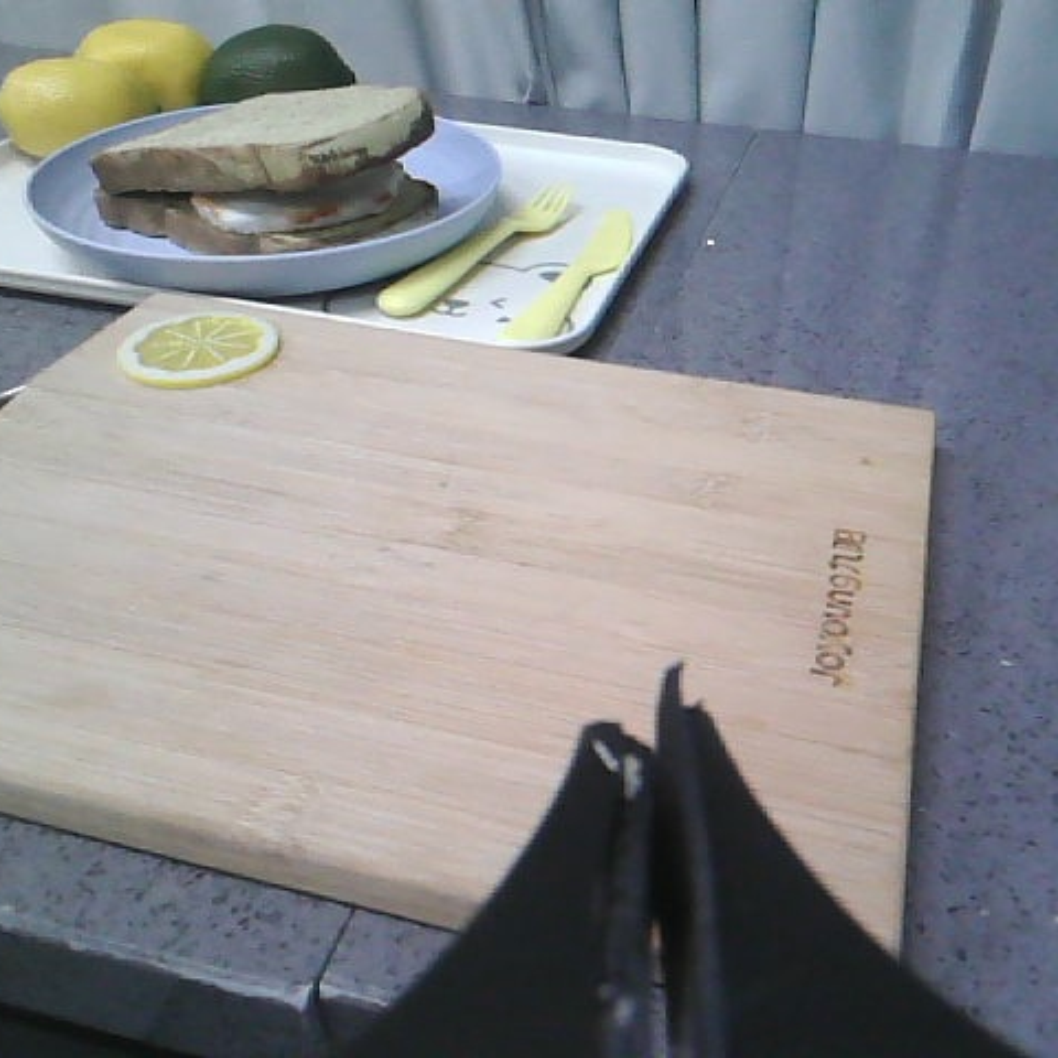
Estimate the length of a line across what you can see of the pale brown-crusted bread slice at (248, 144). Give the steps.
Physical span ≈ 16.3 cm
Endpoints: (93, 159), (433, 128)
Apparent span = √((433 - 93)² + (159 - 128)²) = 341 px
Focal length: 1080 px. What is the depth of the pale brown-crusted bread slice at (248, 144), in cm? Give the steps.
Depth = focal length × physical span / apparent span = 1080 × 16.3 / 341 = 51.6 cm
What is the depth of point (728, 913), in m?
0.076
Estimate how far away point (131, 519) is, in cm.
34.2
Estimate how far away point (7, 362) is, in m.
0.449
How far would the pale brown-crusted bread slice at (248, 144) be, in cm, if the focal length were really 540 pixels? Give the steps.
Depth = focal length × physical span / apparent span = 540 × 16.3 / 341 = 25.8 cm
